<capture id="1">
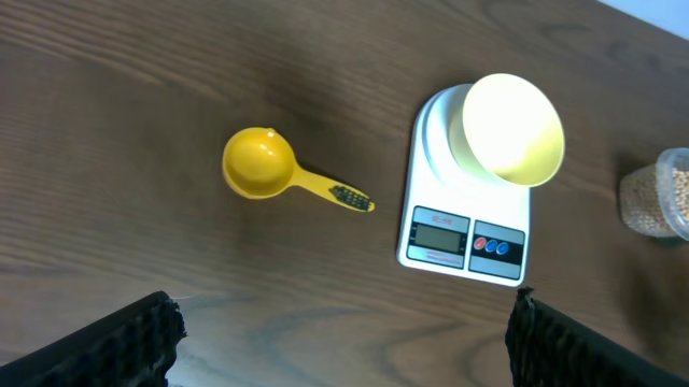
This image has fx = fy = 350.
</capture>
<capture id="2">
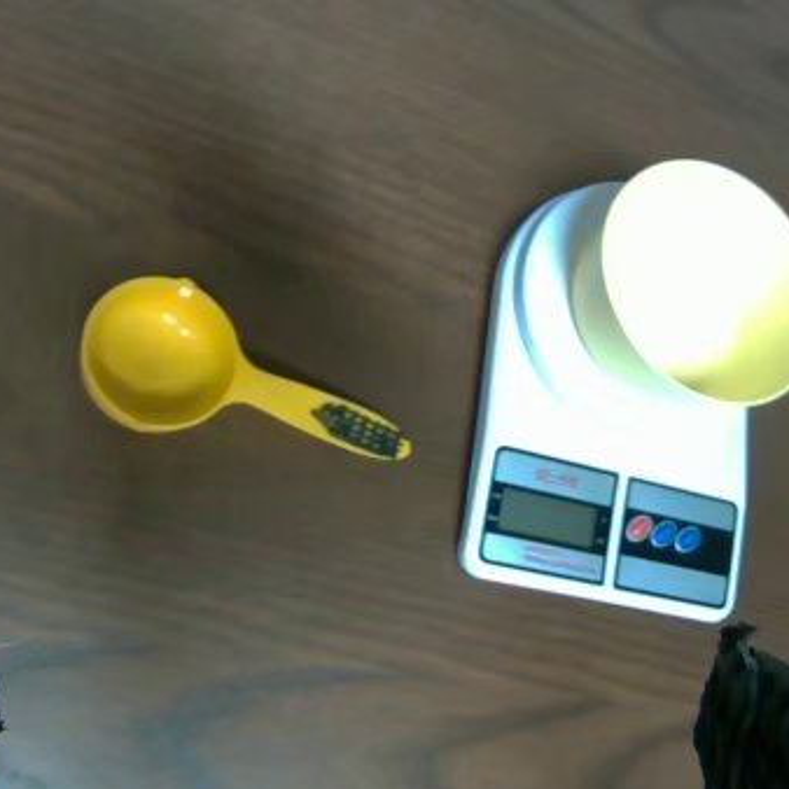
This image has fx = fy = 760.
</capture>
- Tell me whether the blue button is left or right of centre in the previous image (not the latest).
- Right
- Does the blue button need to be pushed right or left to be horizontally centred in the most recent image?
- Left
